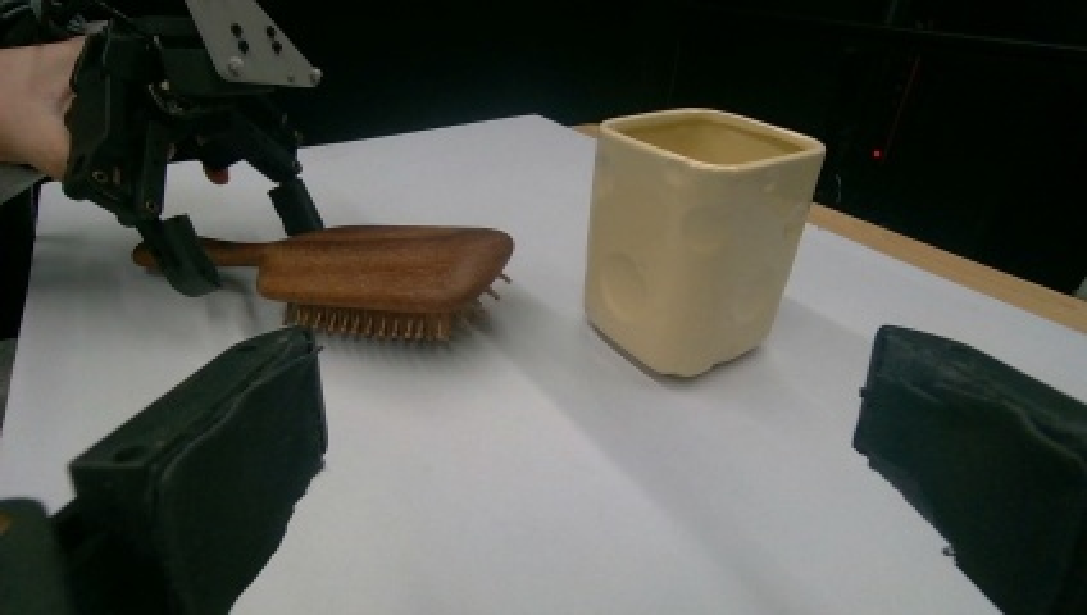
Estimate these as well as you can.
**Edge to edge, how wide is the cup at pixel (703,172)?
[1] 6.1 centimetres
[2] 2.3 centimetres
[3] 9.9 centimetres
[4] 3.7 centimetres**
3

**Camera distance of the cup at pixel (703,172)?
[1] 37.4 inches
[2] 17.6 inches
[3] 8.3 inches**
3

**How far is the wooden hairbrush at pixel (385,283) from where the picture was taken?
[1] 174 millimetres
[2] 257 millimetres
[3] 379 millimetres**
2

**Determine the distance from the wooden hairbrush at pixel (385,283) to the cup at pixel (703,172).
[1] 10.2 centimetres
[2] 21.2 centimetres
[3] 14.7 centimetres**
3

